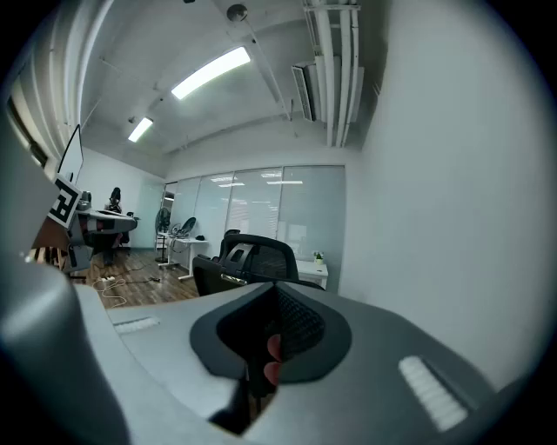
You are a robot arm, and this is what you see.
**Question:** Which has the larger distance to the camera, the spot at pixel (266, 116) or the spot at pixel (188, 189)?
**Answer:** The spot at pixel (188, 189).

**Question:** Which has the larger distance to the camera, the spot at pixel (299, 185) or the spot at pixel (238, 153)?
**Answer:** The spot at pixel (238, 153).

**Question:** How far away from the viewer does the spot at pixel (199, 119) sit, in meters?
**Answer:** About 2.25 m.

**Question:** Report the depth value at the spot at pixel (280, 165). I need it in meters.
**Answer:** About 2.23 m.

**Question:** How much distance separates the camera from the spot at pixel (246, 117), in meters?
**Answer:** About 2.16 m.

